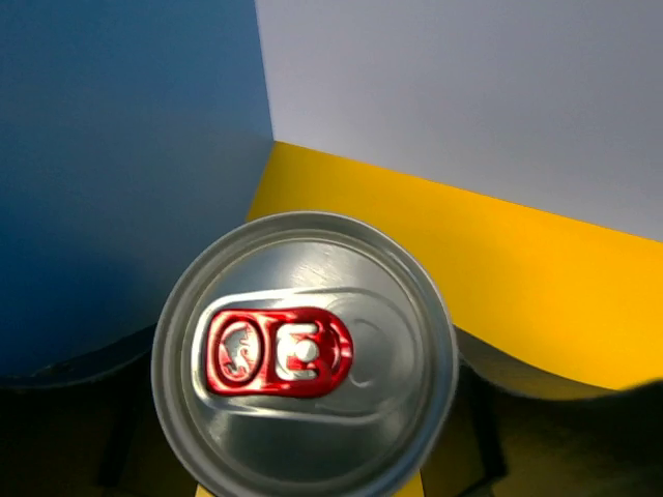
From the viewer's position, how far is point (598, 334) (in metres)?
0.206

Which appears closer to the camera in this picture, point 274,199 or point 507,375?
point 507,375

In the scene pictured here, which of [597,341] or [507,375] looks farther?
[597,341]

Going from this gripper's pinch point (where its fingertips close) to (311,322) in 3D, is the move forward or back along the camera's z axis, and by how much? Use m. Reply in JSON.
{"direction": "back", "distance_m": 0.068}

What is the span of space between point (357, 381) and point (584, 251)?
0.643ft

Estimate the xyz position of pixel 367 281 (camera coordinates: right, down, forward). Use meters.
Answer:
(0.008, 0.006, 0.087)

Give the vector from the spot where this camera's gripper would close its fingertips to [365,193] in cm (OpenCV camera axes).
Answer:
(2.6, -5.0, 7.8)

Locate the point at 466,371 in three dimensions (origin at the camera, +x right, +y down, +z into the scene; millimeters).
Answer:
(27, 24, 80)

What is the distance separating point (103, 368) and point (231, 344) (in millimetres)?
24

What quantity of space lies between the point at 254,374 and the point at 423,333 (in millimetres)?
35

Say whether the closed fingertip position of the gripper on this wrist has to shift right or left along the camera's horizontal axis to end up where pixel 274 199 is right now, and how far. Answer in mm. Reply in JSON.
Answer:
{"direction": "left", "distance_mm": 25}

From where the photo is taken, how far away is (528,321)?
0.678ft

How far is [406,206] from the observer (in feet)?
0.739

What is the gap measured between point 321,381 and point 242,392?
1.5 centimetres

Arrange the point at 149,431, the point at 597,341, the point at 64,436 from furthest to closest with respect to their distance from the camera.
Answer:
1. the point at 597,341
2. the point at 149,431
3. the point at 64,436

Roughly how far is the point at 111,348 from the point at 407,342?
64 mm

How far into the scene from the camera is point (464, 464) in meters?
0.079

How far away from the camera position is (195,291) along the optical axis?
0.278 ft

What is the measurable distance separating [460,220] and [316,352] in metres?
0.167

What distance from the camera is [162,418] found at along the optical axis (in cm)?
7.6

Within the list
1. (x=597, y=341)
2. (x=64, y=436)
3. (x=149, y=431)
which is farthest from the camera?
(x=597, y=341)

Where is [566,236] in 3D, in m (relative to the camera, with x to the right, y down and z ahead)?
(0.131, -0.008, 0.223)

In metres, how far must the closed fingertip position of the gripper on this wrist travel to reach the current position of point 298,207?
0.085

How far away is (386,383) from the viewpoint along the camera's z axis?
0.081 metres

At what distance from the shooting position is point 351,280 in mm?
87

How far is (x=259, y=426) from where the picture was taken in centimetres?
7.7

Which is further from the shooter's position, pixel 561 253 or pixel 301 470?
pixel 561 253
